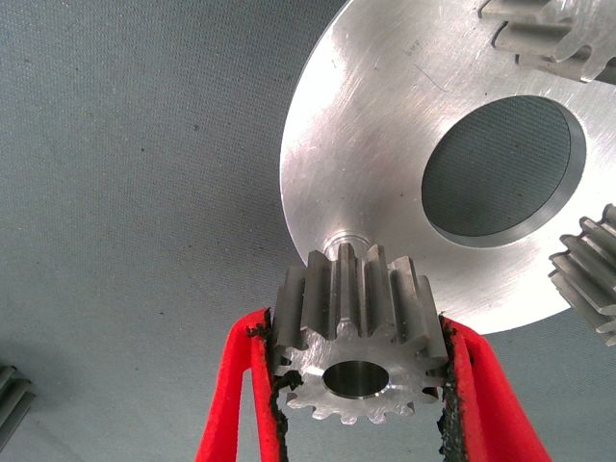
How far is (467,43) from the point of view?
0.097m

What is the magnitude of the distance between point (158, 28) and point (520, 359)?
19.7 centimetres

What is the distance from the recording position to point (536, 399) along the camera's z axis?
0.195 metres

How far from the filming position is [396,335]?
7.8 centimetres

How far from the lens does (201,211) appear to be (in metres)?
0.132

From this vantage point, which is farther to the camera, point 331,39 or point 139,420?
point 139,420

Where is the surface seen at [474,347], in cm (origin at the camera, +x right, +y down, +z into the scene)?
(3.4, 2.4, 8.0)

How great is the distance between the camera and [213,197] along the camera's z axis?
0.423 ft

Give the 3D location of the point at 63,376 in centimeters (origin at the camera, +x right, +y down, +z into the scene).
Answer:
(-11.8, 6.6, 17.5)

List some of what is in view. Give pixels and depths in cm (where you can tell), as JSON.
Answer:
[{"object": "short pin", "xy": [337, 241]}, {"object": "plate", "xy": [385, 144], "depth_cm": 11.4}, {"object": "small gear", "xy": [359, 351], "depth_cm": 8.0}]

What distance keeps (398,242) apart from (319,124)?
0.050 metres

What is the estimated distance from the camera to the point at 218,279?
14.8cm

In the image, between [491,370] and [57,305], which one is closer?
[491,370]

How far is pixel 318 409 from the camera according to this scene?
9.2 centimetres

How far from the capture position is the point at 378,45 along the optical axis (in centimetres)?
9.8

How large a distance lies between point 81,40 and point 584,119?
148mm

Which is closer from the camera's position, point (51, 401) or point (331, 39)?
point (331, 39)
